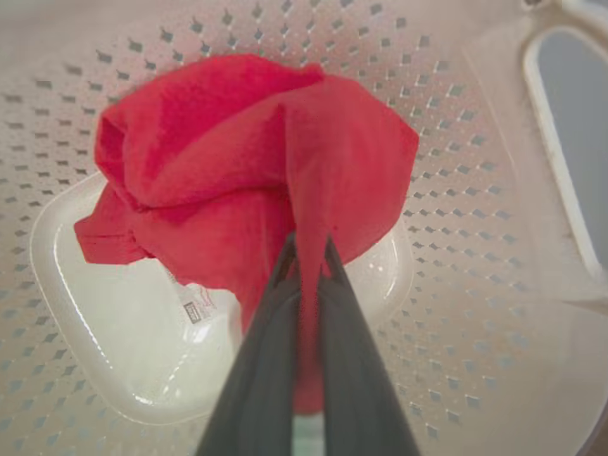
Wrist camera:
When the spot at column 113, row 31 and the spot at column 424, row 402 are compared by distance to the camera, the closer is the spot at column 113, row 31.
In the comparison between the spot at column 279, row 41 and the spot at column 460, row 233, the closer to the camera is the spot at column 279, row 41.
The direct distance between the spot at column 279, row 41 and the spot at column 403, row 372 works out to 21.1 cm.
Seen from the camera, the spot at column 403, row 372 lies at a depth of 20.6 cm.
